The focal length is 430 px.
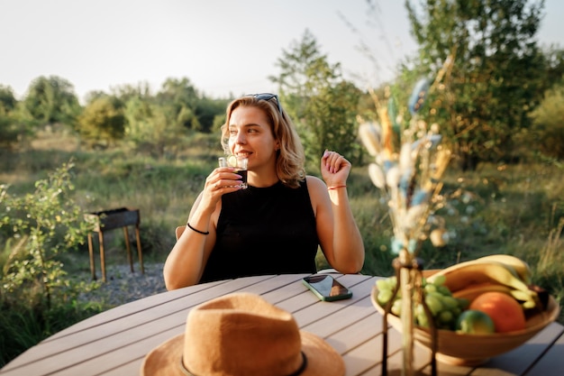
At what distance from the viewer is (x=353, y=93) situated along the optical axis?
22.0ft

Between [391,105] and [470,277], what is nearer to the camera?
[391,105]

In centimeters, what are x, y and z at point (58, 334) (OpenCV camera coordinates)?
(-73, 48, 141)

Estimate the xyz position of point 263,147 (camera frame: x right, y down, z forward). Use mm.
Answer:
(-94, -207, 2207)

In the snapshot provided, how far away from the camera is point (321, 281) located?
1746 millimetres

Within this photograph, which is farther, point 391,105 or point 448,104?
point 448,104

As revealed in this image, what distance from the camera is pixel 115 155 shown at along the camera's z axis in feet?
44.0

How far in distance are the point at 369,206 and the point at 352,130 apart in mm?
1718

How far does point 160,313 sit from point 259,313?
1.98ft

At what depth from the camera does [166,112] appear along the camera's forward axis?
16328mm

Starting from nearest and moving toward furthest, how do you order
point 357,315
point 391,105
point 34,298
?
1. point 391,105
2. point 357,315
3. point 34,298

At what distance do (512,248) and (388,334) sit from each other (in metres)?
4.08

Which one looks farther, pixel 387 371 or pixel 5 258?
pixel 5 258

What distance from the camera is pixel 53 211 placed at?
340 cm

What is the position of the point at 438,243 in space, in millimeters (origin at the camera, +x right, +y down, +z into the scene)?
(269, 96, 742)

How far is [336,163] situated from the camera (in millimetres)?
2025

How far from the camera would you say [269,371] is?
3.35ft

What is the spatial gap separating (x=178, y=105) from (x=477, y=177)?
17.0 meters

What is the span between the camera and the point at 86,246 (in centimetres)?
614

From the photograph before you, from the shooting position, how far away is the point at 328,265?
4.30 m

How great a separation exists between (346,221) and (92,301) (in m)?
2.92

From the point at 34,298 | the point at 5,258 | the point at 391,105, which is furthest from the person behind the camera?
the point at 5,258

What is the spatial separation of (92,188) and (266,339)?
8563 millimetres
